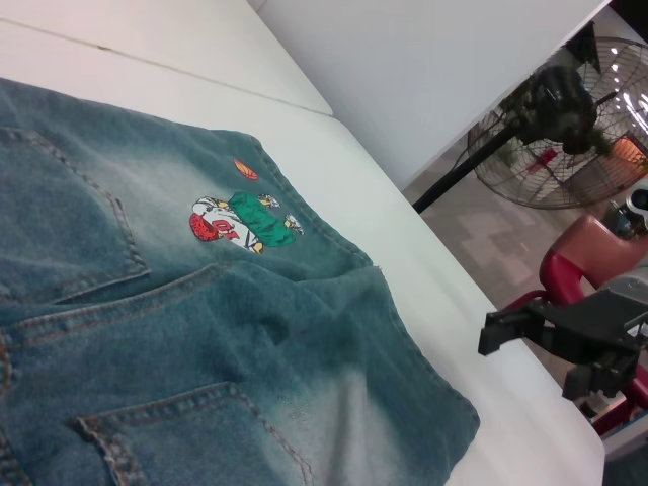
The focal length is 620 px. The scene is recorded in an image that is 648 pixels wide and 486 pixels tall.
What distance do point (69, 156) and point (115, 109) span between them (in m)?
0.085

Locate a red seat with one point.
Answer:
[592,258]

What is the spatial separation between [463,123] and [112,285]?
27.91 inches

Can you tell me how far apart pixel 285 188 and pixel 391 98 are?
16.74 inches

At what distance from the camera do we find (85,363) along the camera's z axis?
0.266 metres

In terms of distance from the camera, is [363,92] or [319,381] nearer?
[319,381]

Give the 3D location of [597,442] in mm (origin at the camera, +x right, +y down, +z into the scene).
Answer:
(346, 244, 769)

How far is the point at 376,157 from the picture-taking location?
0.974 meters

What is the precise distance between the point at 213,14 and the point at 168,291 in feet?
2.029

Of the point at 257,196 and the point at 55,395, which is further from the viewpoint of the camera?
the point at 257,196

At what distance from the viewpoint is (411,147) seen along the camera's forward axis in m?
0.953

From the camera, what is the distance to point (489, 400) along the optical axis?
0.610 m

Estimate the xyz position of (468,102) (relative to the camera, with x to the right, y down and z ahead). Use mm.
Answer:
(222, -211, 913)

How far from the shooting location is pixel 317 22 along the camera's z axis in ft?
3.206

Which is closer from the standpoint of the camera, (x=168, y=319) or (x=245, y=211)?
(x=168, y=319)

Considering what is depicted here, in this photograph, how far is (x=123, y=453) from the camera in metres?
0.257

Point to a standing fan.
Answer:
(567, 122)

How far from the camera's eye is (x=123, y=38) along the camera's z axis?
1.866 ft

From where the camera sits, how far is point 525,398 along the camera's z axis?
68.7 cm

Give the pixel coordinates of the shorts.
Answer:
[204,335]
